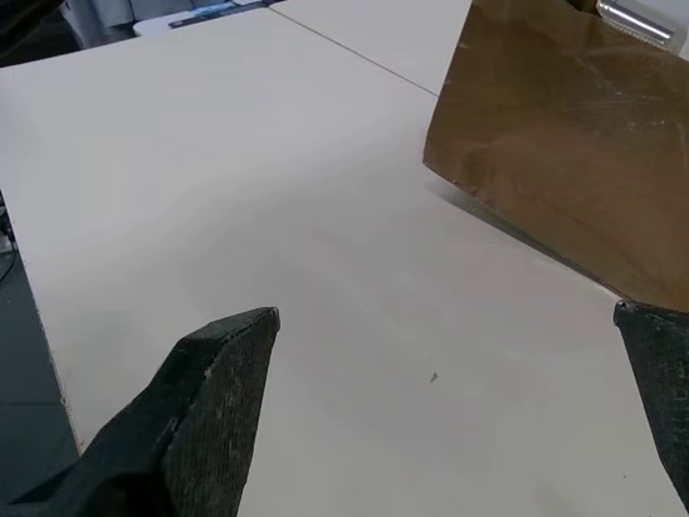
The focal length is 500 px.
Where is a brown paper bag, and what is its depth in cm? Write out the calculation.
Position in the image: (641, 162)
Opposite edges: (565, 258), (657, 47)
Apparent size = √((657 − 565)² + (258 − 47)²) = 230 px
Actual size ≈ 12.6 cm
Distance = focal length × actual size ÷ apparent size = 500 × 12.6 ÷ 230 = 27.4 cm
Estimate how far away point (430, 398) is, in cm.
24.4
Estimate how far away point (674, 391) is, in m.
0.08
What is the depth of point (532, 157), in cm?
30.9
